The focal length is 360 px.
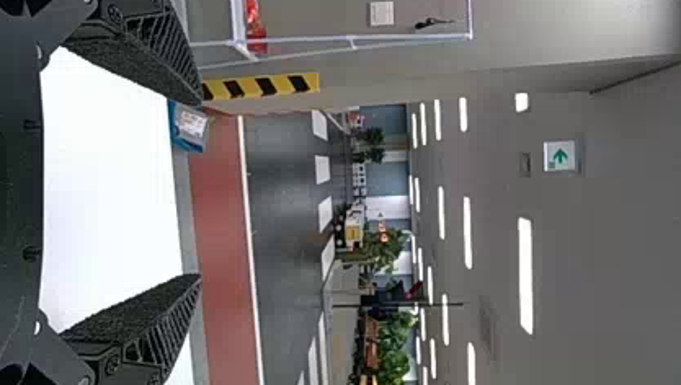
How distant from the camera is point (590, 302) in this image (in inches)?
107.59

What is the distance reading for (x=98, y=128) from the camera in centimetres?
36.6

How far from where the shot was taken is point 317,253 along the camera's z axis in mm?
6358

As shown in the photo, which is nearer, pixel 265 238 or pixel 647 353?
pixel 647 353

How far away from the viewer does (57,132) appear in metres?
0.321

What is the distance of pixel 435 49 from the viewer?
1862mm

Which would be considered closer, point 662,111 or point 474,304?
point 662,111

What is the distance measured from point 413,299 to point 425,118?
550.4 cm

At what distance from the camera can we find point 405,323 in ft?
42.443

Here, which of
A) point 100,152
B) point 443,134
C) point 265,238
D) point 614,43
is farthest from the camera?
point 443,134

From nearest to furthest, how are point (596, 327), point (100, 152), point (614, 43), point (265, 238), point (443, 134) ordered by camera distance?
1. point (100, 152)
2. point (614, 43)
3. point (596, 327)
4. point (265, 238)
5. point (443, 134)

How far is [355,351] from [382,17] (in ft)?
35.892

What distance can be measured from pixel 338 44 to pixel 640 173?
198.1 centimetres

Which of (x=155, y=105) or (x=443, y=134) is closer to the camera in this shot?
(x=155, y=105)

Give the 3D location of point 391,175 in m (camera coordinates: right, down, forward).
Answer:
(1.991, -0.675, 13.947)

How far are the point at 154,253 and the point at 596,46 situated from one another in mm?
2197

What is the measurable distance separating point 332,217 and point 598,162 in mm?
6257

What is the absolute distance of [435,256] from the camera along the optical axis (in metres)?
9.770

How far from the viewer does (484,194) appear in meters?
5.261

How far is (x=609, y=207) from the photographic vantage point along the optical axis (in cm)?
243.8

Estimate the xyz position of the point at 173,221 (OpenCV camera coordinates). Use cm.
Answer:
(-22.9, 3.9, 48.4)

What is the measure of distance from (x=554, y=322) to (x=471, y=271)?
9.584 feet

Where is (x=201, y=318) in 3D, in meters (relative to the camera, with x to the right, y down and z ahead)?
(-0.846, 0.772, 2.150)
